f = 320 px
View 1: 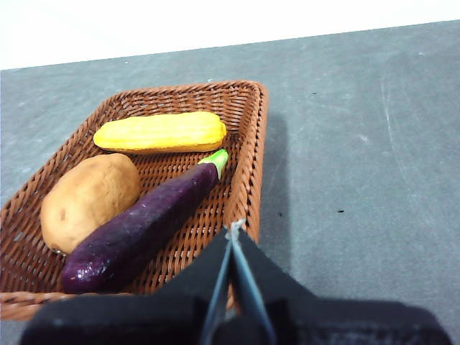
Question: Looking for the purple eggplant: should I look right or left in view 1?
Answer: left

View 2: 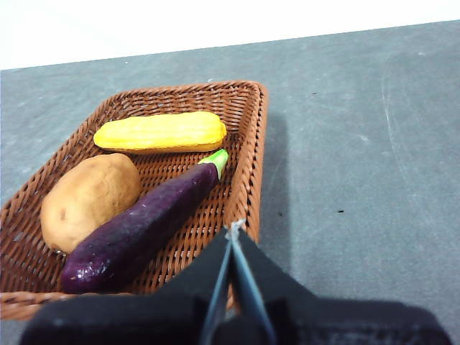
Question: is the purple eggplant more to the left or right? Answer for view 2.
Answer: left

